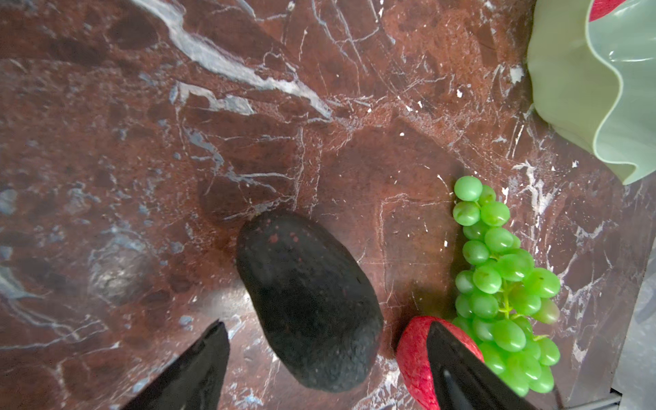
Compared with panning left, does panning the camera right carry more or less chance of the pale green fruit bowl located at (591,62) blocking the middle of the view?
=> more
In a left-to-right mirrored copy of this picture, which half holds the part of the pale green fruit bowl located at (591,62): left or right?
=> left
